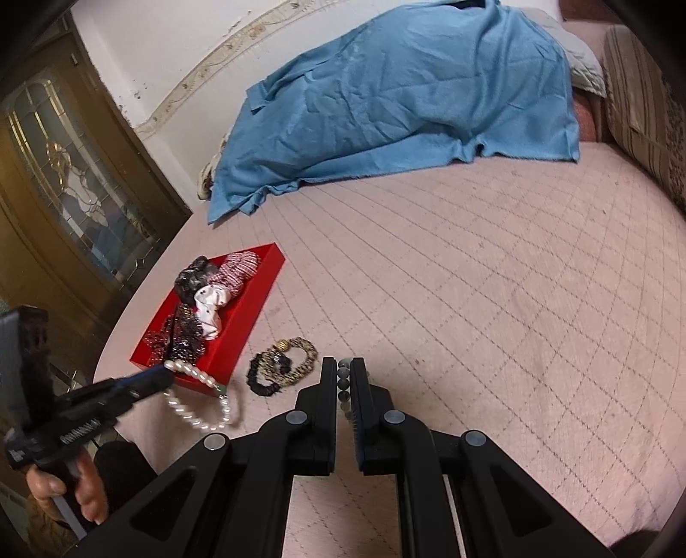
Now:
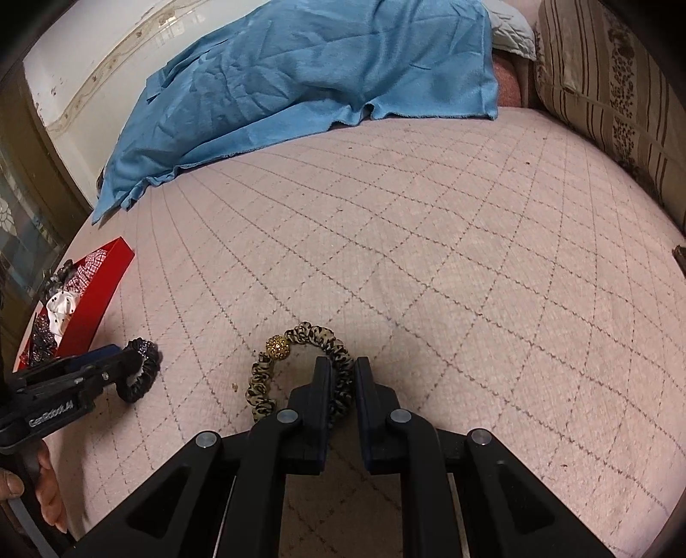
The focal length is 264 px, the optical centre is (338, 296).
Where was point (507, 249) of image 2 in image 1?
[588, 285]
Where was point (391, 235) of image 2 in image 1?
[519, 270]
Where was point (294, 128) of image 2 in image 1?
[416, 158]
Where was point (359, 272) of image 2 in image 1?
[503, 294]
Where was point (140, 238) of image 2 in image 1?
[284, 243]
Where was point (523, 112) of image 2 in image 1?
[599, 148]
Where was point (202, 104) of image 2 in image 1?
[326, 126]
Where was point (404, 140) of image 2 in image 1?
[514, 185]
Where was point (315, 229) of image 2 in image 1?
[467, 260]
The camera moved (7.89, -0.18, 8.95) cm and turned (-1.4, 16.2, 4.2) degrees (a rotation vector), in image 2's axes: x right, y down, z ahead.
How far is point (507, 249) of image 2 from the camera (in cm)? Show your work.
In image 1: (588, 285)
Lens distortion: too large to triangulate
Depth ~ 14.7 cm
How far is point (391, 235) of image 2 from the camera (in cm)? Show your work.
In image 1: (519, 270)
Lens distortion: too large to triangulate
Depth ~ 17.9 cm
